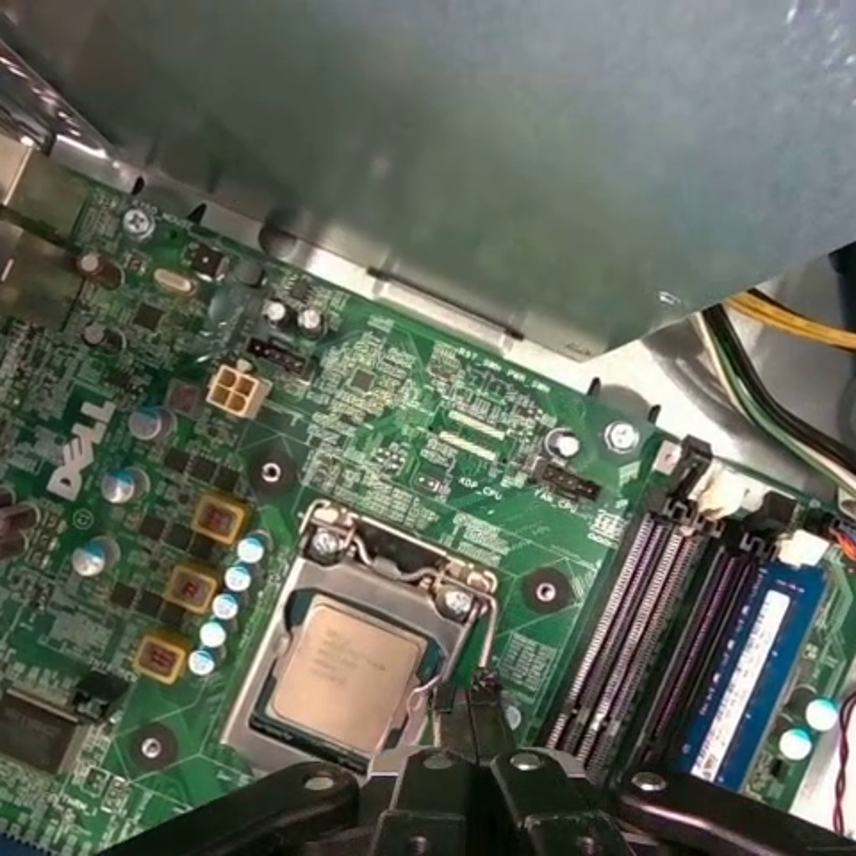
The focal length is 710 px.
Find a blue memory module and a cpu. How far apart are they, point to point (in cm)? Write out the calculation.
Blue memory module: pixel (758, 662), depth ≈ 15.9 cm
Cpu: pixel (336, 666), depth ≈ 17.2 cm
Offset in the image plane ≈ 9.8 cm
Depth offset = 17.2 - 15.9 = 1.3 cm
Distance = sqrt(offset in the image plane^2 + depth offset^2) = sqrt(9.8^2 + 1.3^2) = 9.9 cm
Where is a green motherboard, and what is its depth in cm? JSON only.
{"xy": [395, 419], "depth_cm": 17.9}
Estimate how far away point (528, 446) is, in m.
0.179
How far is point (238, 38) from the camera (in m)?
0.088
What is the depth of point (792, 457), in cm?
18.5
